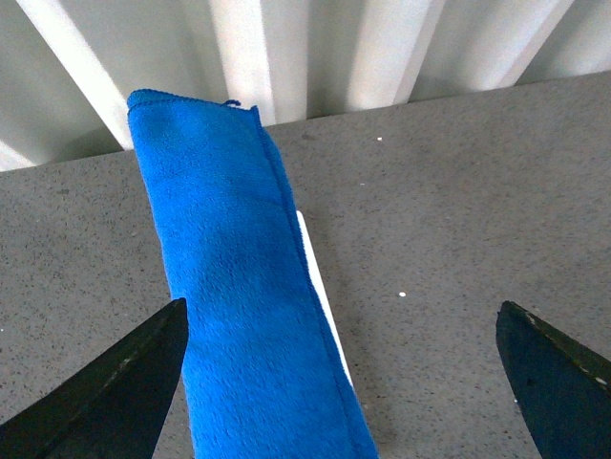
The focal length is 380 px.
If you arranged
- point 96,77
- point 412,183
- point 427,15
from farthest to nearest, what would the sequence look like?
point 412,183 > point 427,15 > point 96,77

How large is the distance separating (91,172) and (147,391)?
438 millimetres

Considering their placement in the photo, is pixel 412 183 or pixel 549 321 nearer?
pixel 549 321

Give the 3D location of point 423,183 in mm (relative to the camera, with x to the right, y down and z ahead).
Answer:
(137, -60, 442)

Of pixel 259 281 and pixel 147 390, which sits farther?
pixel 259 281

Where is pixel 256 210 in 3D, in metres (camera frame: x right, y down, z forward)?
(-0.031, -0.016, 0.245)

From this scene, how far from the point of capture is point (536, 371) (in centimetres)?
8.6

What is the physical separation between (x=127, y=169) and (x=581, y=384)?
1.536 feet

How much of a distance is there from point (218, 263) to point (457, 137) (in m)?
0.37

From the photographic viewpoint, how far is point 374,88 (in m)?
0.45

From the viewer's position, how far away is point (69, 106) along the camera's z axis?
415 mm

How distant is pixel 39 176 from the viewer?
0.44 m

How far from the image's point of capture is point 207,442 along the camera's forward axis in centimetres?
19.0

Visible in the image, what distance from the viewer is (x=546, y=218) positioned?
16.66 inches

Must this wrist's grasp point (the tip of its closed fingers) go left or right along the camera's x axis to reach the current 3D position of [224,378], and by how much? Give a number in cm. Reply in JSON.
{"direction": "left", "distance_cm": 5.1}

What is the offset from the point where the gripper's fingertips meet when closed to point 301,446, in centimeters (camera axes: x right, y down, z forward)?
(-1.1, 8.4, 8.8)

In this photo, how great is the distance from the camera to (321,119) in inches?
18.97

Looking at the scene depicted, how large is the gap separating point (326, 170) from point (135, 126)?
0.751 ft

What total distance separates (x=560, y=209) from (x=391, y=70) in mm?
248

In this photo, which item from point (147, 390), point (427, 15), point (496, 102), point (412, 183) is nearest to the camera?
point (147, 390)

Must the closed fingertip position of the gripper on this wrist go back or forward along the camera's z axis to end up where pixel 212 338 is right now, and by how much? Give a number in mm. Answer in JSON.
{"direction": "forward", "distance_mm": 105}

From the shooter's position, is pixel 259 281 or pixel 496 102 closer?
pixel 259 281

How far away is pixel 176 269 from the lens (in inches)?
9.03

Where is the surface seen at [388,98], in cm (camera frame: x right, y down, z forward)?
(10.2, -17.0, 47.1)

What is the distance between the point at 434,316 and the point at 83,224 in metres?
0.38

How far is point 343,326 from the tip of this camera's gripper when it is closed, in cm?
27.8

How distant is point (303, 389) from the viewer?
0.20 m
